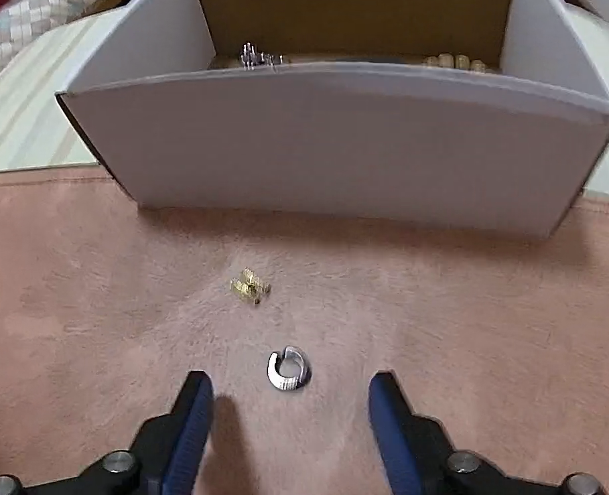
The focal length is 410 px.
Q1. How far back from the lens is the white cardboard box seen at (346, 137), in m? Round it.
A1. Close to 0.12 metres.

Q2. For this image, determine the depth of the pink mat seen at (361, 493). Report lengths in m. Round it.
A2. Looks like 0.11 metres.

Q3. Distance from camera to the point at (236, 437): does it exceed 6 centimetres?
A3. Yes.

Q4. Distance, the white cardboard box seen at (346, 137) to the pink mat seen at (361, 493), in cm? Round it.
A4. Estimated: 11 centimetres.

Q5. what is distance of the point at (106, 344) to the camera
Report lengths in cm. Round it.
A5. 15 centimetres from the camera.

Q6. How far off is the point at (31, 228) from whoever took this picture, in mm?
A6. It's about 185 millimetres away.

